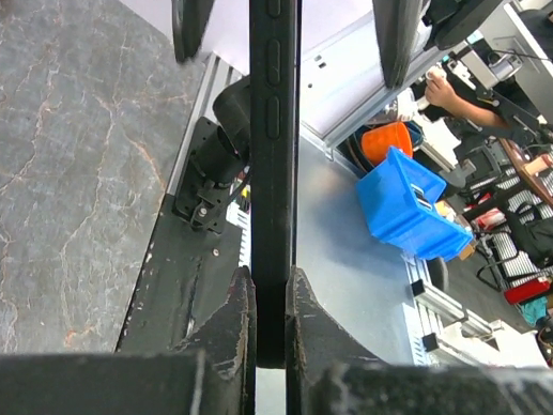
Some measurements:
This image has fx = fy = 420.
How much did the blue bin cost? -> I can't tell its price from the photo.
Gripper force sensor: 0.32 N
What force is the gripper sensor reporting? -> The gripper force sensor reads 0.32 N.
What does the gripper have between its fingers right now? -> It is holding a slim black object with buttons along its edge, which looks like a phone seen from the side.
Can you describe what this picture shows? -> A tilted view past dark gripper fingers shows a slim black object with side buttons, a grey surface, a blue bin, an orange container and a cluttered workspace with a person's arm in the background.
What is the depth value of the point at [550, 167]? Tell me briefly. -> The estimated depth of the point at [550, 167] from the camera is 3178 millimetres.
